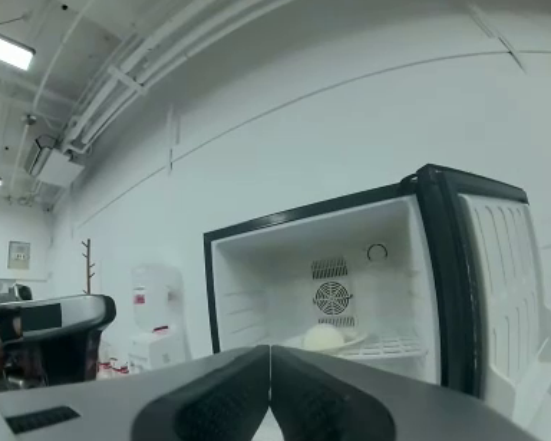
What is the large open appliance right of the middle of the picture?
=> It is a small fridge with a dark frame and a white interior.
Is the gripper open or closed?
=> The gripper looks closed, with its two finger tips meeting.
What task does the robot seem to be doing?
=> Putting something in or taking something out of a fridge.
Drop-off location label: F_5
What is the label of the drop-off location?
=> The drop-off location is labelled F_5.
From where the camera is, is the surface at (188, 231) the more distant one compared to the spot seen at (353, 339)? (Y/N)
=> Y
